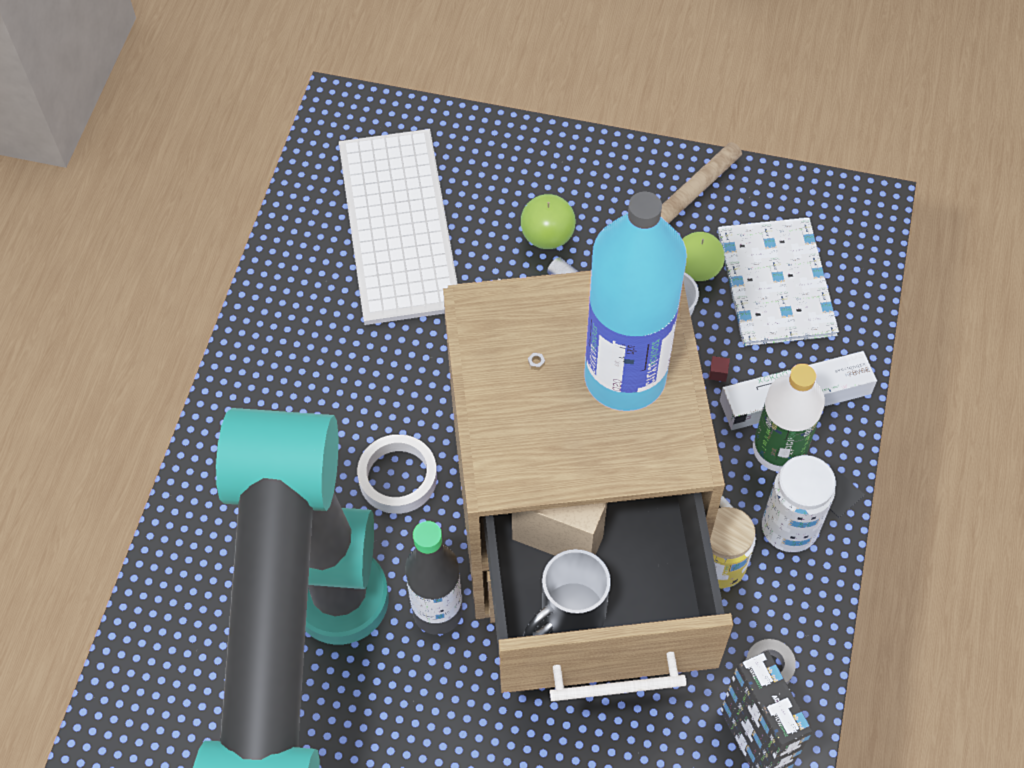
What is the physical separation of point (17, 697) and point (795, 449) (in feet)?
4.999

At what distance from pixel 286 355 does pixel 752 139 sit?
1.555m

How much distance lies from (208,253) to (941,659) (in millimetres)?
1619

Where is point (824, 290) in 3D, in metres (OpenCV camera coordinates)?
(0.417, -0.125, 2.060)

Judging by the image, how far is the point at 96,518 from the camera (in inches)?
112.40

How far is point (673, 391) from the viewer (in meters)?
1.648

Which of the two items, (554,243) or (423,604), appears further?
(554,243)

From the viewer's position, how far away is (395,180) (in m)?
2.147

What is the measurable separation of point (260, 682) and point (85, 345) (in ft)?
6.108

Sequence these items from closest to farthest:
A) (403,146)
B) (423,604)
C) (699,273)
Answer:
1. (423,604)
2. (699,273)
3. (403,146)

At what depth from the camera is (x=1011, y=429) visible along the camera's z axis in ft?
9.620

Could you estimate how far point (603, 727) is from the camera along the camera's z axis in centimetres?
178.5

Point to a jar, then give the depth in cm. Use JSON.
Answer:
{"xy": [732, 545], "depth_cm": 178.1}

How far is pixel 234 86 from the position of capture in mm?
3348

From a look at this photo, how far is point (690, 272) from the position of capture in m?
2.045

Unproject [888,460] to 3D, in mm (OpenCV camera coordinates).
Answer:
(707, 144, 2902)

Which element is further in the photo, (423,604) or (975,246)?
(975,246)

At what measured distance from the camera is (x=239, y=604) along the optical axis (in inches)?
52.81
